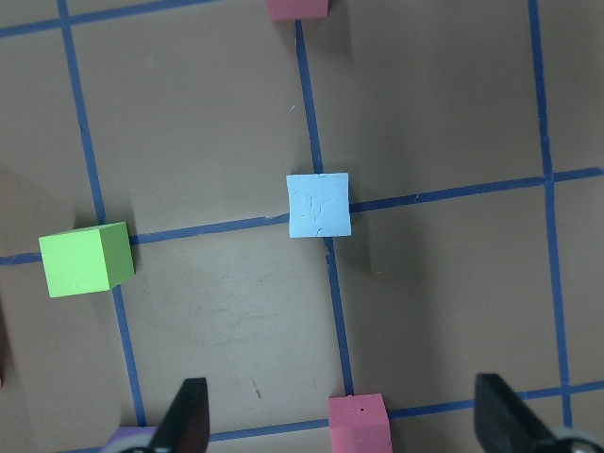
Prompt: how much do we shift the wrist sideways to center the fingers on the block at (85,260)
1: right 225 mm 2: left 225 mm
Response: 2: left 225 mm

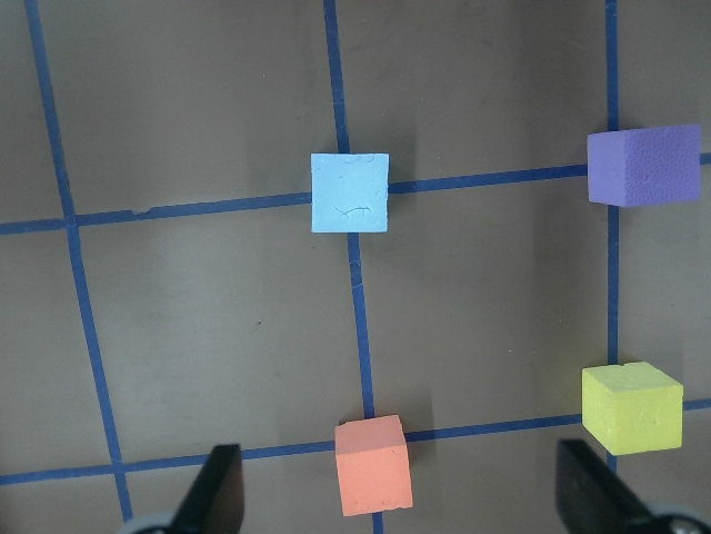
Prompt: how much do we shift the wrist sideways to center the fingers on the block at (638,167)
1: left 198 mm 2: right 198 mm
Response: 2: right 198 mm

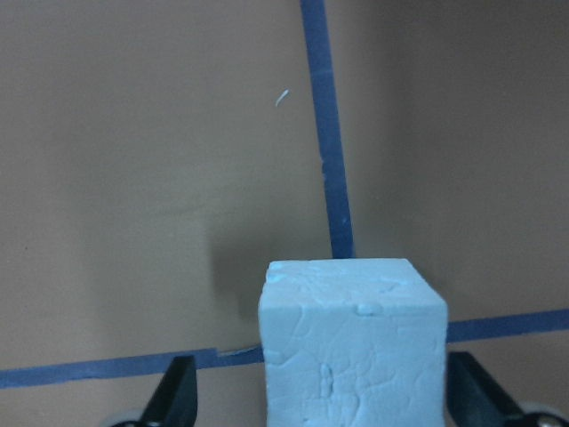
Prompt: how much do we shift the wrist sideways to center the fingers on the block at (354,328)
Response: Right 9 mm

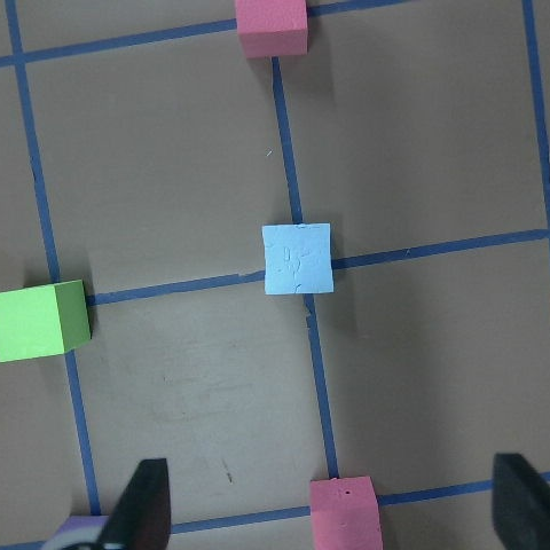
Prompt: how much do we shift the wrist sideways to center the fingers on the block at (39,321)
1: right 228 mm 2: left 228 mm
Response: 2: left 228 mm

